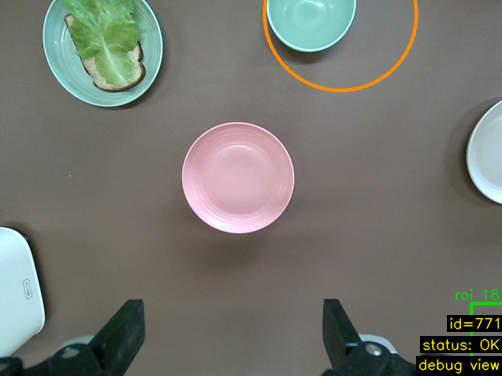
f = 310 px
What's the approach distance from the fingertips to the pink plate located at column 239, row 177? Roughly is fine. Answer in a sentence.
The pink plate located at column 239, row 177 lies ahead of the gripper tips, along the gripper axis, by 398 millimetres.
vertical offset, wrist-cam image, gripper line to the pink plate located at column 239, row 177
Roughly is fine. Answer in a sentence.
Relative to where the jaws point in the wrist view, the pink plate located at column 239, row 177 is 53 millimetres up.
